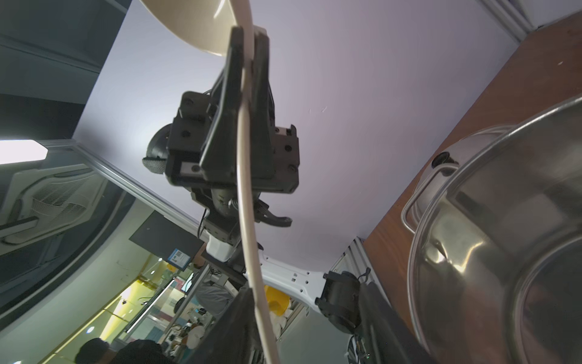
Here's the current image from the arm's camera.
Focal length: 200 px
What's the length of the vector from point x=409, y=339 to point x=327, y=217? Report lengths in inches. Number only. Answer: 27.0
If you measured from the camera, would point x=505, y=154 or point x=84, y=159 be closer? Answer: point x=505, y=154
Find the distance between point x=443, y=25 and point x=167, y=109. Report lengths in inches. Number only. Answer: 34.8
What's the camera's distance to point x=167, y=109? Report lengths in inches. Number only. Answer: 27.5
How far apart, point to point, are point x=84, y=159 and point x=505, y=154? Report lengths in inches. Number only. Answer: 45.4
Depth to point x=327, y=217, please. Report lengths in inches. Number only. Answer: 29.2
